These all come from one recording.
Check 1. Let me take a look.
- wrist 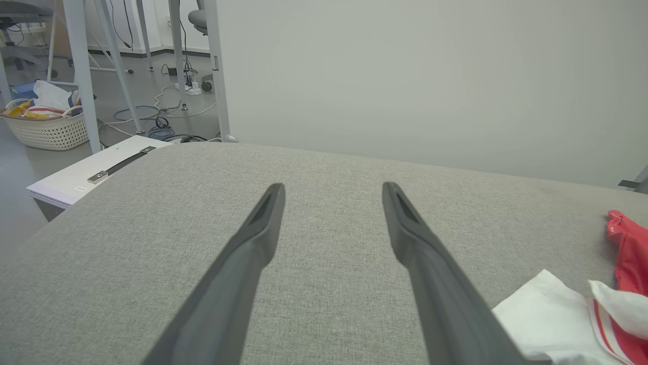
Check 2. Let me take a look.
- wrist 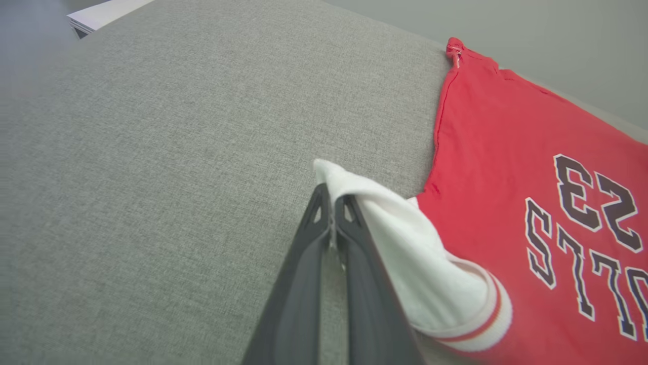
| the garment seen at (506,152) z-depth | 9.1 in |
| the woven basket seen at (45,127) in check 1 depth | 35.9 in |
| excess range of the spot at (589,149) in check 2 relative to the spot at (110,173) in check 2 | 4.2 in |
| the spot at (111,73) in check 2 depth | 8.1 in |
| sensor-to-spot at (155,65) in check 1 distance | 88.2 in |
